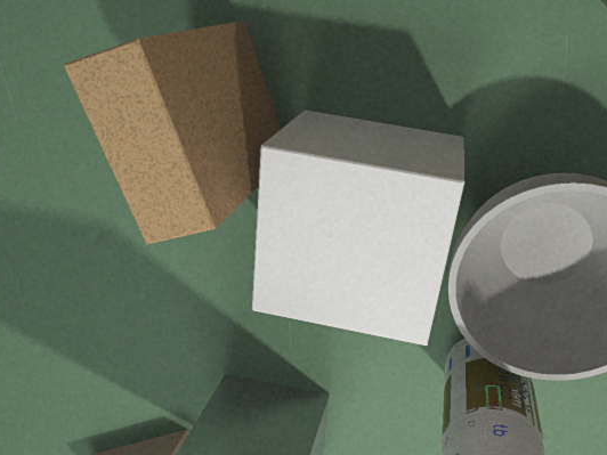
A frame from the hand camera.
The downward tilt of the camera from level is 64 deg.
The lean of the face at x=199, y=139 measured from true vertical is 0 deg.
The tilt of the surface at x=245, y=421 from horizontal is 90 deg.
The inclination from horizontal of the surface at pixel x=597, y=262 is 42 deg.
